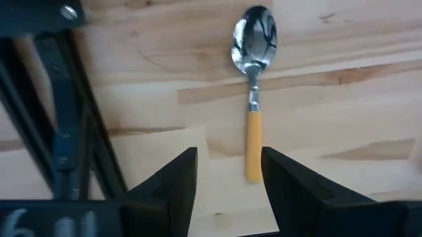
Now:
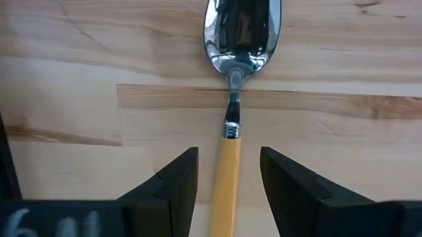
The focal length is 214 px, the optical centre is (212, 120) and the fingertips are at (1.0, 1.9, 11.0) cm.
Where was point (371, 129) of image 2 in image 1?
[339, 91]
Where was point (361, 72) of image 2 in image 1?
[328, 57]
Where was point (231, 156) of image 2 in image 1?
[255, 123]
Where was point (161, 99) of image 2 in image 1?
[207, 95]
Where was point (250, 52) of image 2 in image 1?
[261, 58]
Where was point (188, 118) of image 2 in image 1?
[226, 104]
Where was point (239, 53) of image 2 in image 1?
[254, 60]
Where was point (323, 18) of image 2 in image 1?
[301, 29]
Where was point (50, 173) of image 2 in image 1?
[138, 155]
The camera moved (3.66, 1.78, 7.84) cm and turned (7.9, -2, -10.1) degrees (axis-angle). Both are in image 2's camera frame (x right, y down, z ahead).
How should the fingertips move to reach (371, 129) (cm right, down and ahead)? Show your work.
Same point in image 1: (339, 91)
Lens distortion: small
With the camera's turn undone = (339, 91) rotated by (-7.9, 2, 10.1) degrees = (350, 144)
Disparity in x = 350 - 371 = -21 px
Pixels from centre = 350 - 212 = 138 px
Depth = (focal length * move right - pixels from centre * move ahead) / disparity = (214 * 3.66 - 138 * 7.84) / (-21) = (783.24 - 1081.92) / (-21) = -298.68 / (-21) = 14.2 cm
Right of the camera = (x - centre x) * depth / focal length = (371 - 212) * 14.2 / 214 = 10.6 cm
Down from the camera = (y - centre y) * depth / focal length = (129 - 120) * 14.2 / 214 = 0.6 cm
Offset = (right, down, depth) - fingertips = (10.6, 0.6, 14.2) - (1.0, 1.9, 11.0) = (9.6, -1.3, 3.2) cm
Would closing now pinch that exact spot? no
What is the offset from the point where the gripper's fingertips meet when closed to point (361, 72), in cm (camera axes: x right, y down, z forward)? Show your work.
Same point in image 1: (328, 57)
Lens distortion: small
With the camera's turn undone = (328, 57) rotated by (-7.9, 2, 10.1) degrees = (342, 109)
Disparity in y = 109 - 72 = 37 px
Pixels from centre = 109 - 120 = -11 px
Depth = (focal length * move down - pixels from centre * move ahead) / disparity = (214 * 1.78 - (-11) * 7.84) / 37 = (380.92 - (-86.24)) / 37 = 467.16 / 37 = 12.6 cm
Right of the camera = (x - centre x) * depth / focal length = (361 - 212) * 12.6 / 214 = 8.8 cm
Down from the camera = (y - centre y) * depth / focal length = (72 - 120) * 12.6 / 214 = -2.8 cm
Offset = (right, down, depth) - fingertips = (8.8, -2.8, 12.6) - (1.0, 1.9, 11.0) = (7.8, -4.7, 1.6) cm
Would closing now pinch that exact spot? no
